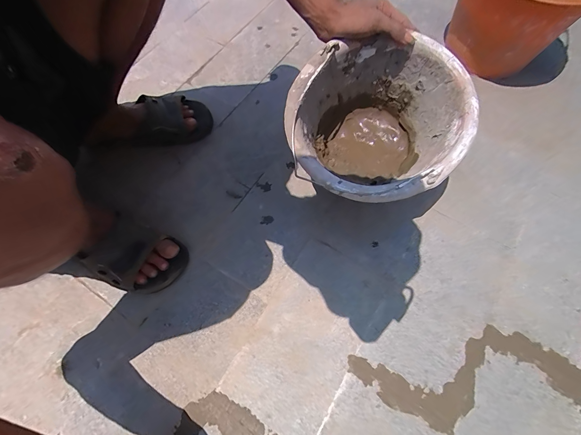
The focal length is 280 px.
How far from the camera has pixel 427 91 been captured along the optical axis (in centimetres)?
46.4

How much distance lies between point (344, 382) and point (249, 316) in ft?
0.57

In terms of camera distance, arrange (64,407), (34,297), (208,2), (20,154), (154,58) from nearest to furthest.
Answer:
(20,154) → (64,407) → (34,297) → (154,58) → (208,2)

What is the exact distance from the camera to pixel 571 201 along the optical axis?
540 mm

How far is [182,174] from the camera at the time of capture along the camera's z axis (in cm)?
57.3

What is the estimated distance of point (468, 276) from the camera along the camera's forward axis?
47.9cm

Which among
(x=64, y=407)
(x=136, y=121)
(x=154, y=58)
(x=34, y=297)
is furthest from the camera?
(x=154, y=58)

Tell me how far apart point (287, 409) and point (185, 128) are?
1.788 feet

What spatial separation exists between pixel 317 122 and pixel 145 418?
20.78 inches

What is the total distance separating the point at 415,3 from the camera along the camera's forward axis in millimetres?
979

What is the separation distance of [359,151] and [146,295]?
18.26 inches

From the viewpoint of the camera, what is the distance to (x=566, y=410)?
1.320ft

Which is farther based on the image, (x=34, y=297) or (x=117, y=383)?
(x=34, y=297)

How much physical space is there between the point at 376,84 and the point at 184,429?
62.5 centimetres

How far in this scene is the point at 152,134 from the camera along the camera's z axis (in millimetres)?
570

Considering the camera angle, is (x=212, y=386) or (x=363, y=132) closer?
(x=212, y=386)

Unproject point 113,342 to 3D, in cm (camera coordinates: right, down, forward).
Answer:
(-27.6, 19.6, 44.0)

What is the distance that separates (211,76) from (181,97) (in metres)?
0.12

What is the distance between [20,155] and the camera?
0.15 m

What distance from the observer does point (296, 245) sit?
1.649 ft

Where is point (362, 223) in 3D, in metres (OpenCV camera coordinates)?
(0.133, 0.011, 0.520)

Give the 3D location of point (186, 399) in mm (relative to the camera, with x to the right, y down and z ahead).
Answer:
(-152, 265, 409)

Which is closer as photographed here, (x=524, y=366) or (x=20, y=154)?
(x=20, y=154)
